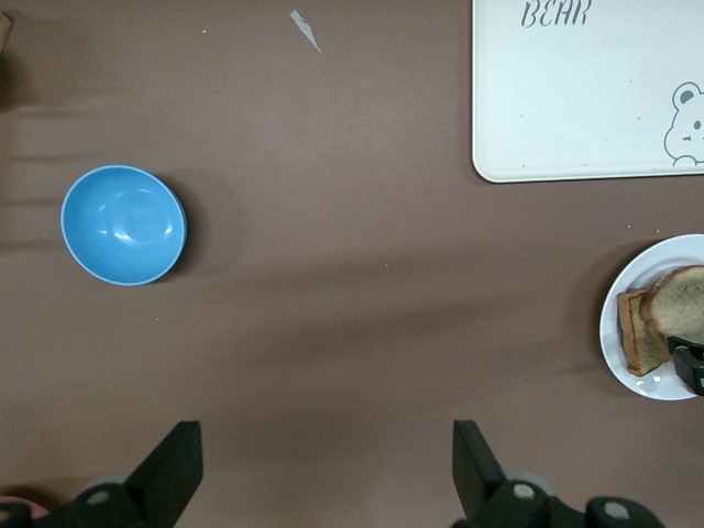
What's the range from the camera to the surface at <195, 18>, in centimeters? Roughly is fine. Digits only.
49
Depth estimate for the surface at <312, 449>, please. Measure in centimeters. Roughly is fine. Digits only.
59
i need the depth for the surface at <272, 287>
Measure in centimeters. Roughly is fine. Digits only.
55
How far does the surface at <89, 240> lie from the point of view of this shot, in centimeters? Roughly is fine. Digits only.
49
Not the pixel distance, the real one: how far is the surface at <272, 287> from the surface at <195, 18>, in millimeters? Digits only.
328
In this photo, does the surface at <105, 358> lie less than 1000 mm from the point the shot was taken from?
yes
